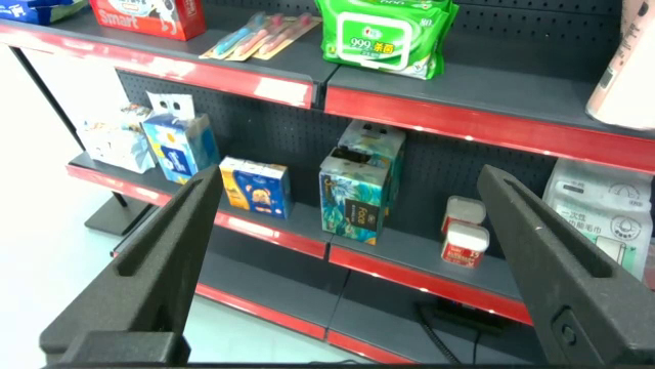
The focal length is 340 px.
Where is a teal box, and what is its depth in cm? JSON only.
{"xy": [180, 137], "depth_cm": 78.3}
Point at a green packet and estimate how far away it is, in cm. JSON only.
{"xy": [383, 34], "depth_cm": 48.7}
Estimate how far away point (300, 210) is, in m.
0.85
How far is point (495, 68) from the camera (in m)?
0.55
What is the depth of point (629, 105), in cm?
39.5
